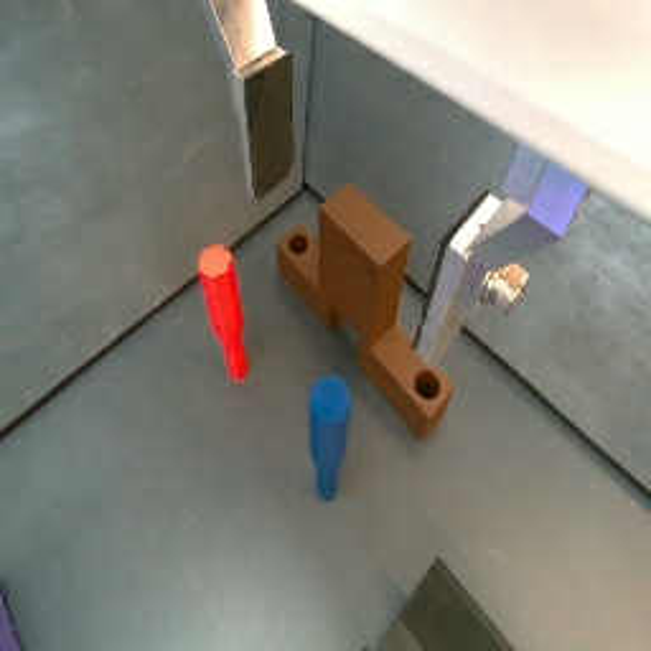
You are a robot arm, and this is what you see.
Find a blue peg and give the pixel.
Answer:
(329, 433)
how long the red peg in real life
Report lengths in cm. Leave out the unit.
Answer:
9.9
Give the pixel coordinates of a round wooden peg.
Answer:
Round wooden peg not visible
